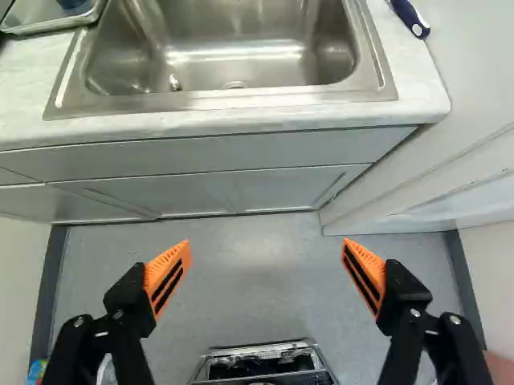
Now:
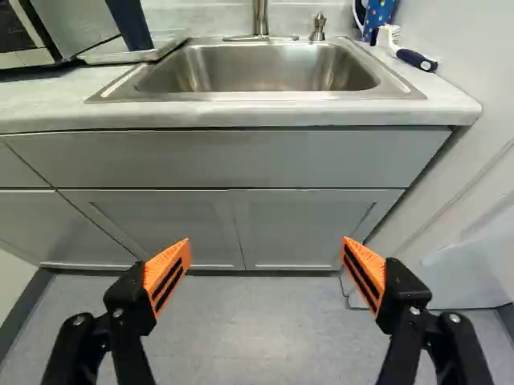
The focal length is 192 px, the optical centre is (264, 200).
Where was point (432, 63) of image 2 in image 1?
[424, 29]
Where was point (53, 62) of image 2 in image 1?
out of view
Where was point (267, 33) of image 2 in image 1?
out of view
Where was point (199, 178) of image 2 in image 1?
[180, 167]
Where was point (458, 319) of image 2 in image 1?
on the gripper
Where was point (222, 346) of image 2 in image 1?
[225, 269]
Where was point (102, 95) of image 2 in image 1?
[56, 103]
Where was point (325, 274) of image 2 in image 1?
[305, 211]
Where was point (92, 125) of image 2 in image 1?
[61, 142]
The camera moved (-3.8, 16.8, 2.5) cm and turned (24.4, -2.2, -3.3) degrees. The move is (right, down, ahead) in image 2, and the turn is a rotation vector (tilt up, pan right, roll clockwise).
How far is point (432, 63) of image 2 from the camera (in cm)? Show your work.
Same point in image 1: (424, 29)
Lens distortion: too large to triangulate
Estimated depth ≈ 41.4 cm
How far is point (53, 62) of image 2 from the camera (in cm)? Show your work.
Same point in image 1: out of view, so can't triangulate
Estimated depth ≈ 43.5 cm
